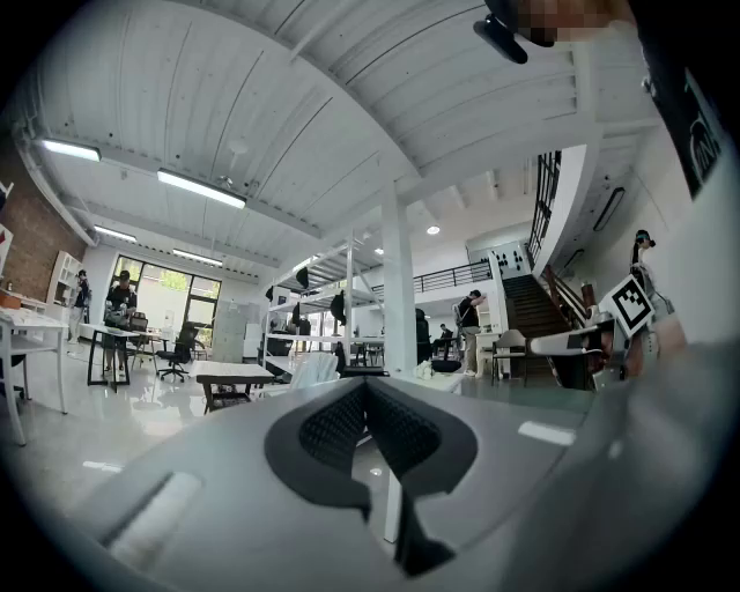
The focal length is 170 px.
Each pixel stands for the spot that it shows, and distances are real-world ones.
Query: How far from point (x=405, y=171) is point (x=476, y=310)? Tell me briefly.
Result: My estimate is 3.05 m.
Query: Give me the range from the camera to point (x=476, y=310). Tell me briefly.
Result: 3.33 m from the camera.
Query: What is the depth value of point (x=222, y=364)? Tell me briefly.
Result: I'd say 1.42 m.
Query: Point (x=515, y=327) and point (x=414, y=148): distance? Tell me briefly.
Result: 2.96 m
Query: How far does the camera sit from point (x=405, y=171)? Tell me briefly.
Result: About 1.86 m from the camera.
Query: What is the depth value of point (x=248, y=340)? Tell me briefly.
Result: It's roughly 4.42 m from the lens.
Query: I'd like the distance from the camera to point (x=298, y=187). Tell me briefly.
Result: Approximately 2.07 m.
